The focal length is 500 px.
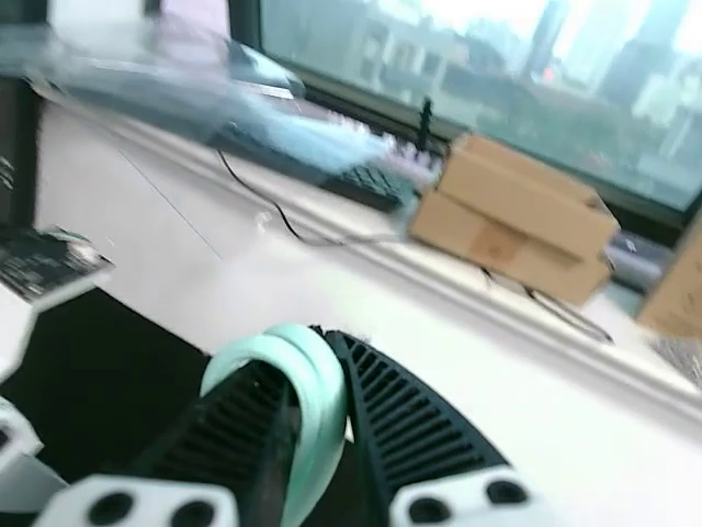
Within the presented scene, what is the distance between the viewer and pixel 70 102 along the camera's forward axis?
0.598 m

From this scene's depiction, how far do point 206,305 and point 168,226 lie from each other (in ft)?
0.368

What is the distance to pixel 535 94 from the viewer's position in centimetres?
74.3

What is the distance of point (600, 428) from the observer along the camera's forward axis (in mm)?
501

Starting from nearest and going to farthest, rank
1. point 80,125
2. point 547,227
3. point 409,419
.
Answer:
point 409,419 → point 547,227 → point 80,125

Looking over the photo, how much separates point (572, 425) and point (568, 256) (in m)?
0.177

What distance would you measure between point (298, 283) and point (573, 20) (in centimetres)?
53.0

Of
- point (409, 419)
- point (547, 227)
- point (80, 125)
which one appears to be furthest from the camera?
point (80, 125)

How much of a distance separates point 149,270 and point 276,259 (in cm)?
19.9

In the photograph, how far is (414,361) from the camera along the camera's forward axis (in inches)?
21.88

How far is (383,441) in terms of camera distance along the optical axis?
0.094 m

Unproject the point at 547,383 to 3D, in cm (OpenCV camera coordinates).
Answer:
(20.5, 13.0, 50.7)

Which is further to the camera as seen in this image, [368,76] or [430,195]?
[368,76]

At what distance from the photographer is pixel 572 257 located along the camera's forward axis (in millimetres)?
475

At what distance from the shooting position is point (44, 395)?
1.893 ft

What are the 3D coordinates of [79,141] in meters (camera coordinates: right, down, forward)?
(-0.339, -0.145, 0.640)

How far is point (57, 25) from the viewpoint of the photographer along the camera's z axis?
59.6cm

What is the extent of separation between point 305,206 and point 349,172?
0.073 metres

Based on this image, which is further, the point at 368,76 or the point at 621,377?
the point at 368,76

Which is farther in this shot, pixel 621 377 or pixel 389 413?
pixel 621 377

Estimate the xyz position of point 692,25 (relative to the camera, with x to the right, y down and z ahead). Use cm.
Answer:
(45.8, -30.2, 65.1)

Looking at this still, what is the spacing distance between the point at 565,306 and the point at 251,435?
482mm

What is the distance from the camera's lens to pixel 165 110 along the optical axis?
1.916 ft
